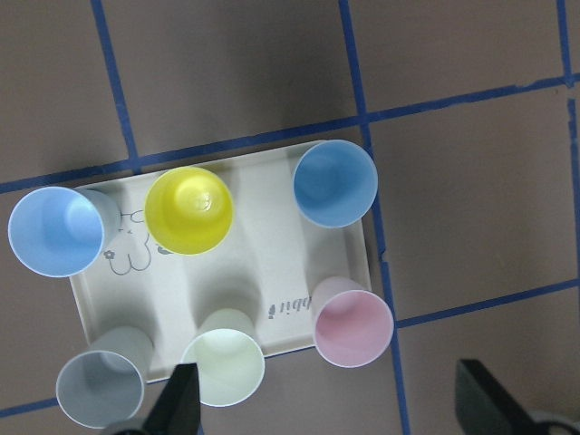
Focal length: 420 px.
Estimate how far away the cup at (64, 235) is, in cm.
37.2
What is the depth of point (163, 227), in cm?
37.1
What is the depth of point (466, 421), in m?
0.137
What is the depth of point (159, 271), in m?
0.446
